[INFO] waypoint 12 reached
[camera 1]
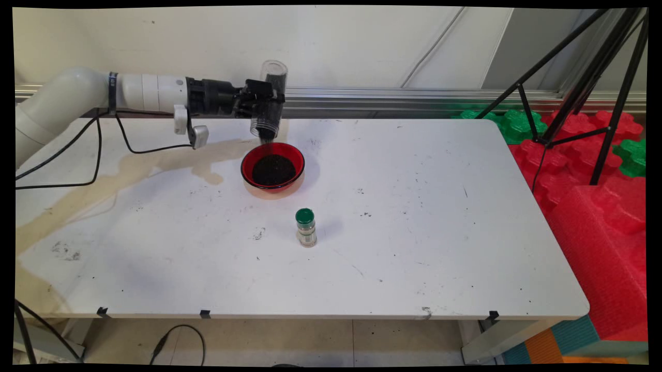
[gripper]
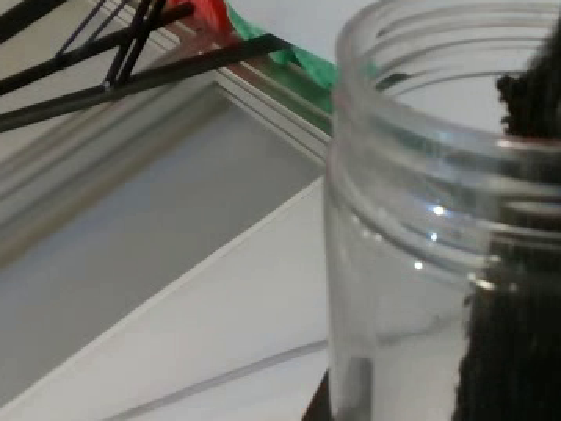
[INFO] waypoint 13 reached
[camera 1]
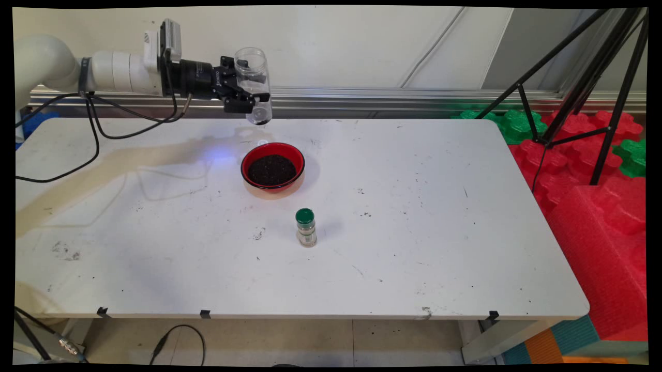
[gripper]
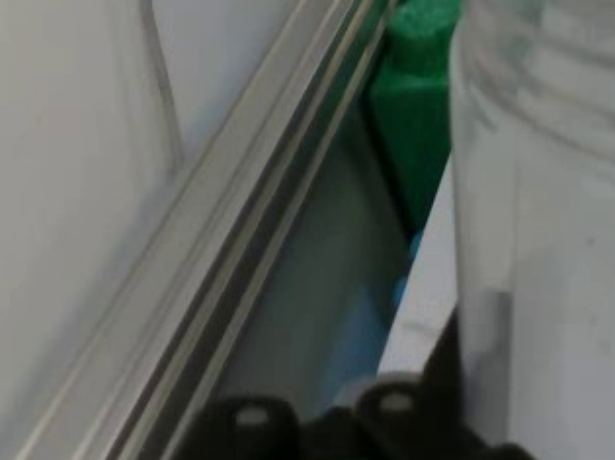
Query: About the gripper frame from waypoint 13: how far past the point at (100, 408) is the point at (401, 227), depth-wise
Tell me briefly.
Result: Approximately 52.8 centimetres.
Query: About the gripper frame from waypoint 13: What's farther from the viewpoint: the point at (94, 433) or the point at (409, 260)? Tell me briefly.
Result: I think the point at (409, 260).
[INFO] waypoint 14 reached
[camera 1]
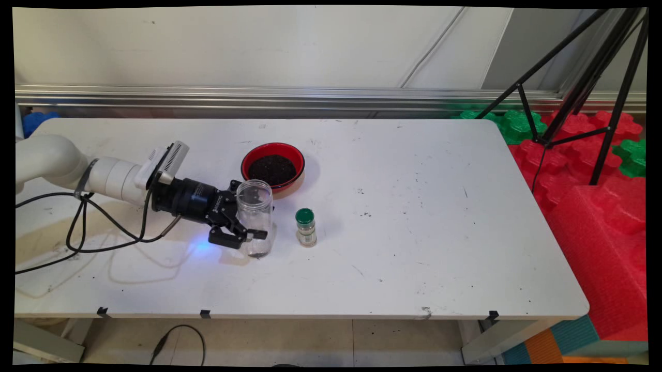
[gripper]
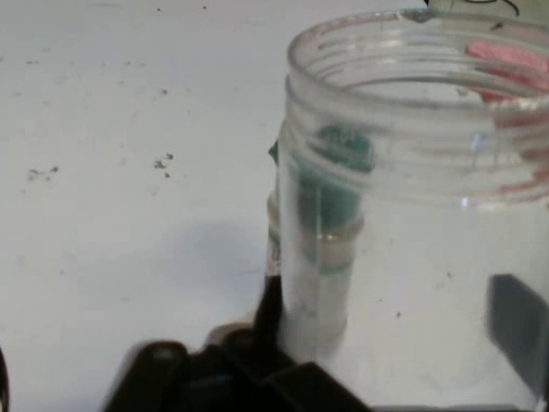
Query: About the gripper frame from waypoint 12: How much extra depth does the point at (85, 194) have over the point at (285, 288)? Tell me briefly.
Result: The point at (85, 194) is 25.6 centimetres farther back.
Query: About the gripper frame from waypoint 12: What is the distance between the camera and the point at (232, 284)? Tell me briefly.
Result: That's 87.9 centimetres.
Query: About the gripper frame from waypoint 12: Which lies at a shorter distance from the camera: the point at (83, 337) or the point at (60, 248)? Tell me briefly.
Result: It looks like the point at (83, 337) is nearer.
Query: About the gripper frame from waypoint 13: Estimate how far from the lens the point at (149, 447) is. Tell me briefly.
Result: Close to 58.9 centimetres.
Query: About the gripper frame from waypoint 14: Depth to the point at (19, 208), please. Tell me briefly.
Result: I'd say 37.1 centimetres.
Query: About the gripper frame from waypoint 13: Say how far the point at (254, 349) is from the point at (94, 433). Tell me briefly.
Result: They're about 28.1 centimetres apart.
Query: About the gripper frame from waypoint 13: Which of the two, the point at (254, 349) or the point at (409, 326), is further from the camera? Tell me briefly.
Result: It's the point at (254, 349).
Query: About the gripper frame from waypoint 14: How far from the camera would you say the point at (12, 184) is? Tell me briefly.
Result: Approximately 38.8 centimetres.
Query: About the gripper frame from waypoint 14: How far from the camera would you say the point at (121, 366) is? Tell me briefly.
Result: About 28.9 centimetres.
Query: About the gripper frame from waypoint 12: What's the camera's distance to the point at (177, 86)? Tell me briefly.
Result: 113.4 centimetres from the camera.
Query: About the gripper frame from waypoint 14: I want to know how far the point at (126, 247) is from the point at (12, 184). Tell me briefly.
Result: 9.2 centimetres or so.
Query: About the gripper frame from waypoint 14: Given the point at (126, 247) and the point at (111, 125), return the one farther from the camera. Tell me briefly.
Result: The point at (111, 125) is further.
